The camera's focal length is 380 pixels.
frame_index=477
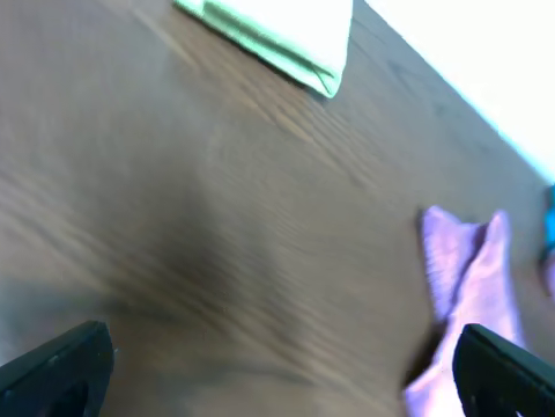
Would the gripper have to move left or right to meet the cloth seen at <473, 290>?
right
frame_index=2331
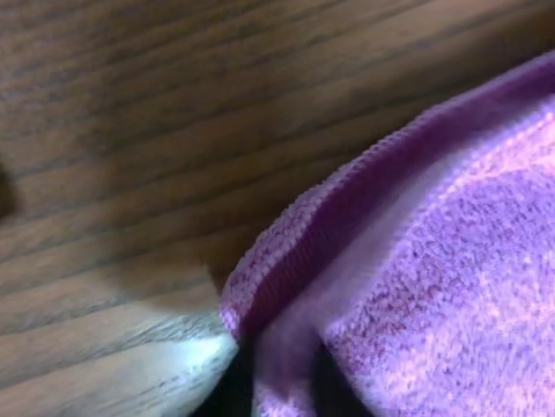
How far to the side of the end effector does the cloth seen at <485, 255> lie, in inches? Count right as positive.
2.5
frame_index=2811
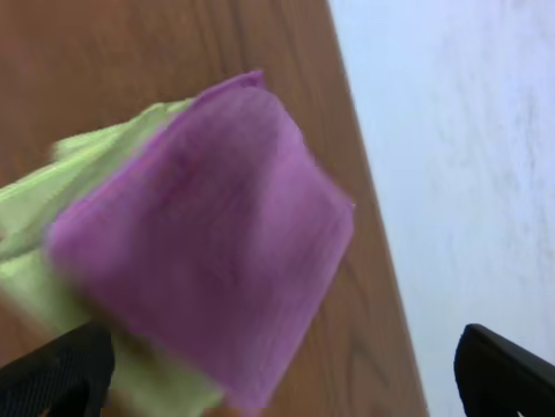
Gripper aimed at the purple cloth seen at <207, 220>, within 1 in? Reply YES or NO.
NO
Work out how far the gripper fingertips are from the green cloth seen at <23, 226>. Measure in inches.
6.0
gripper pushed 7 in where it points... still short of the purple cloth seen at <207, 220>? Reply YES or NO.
NO
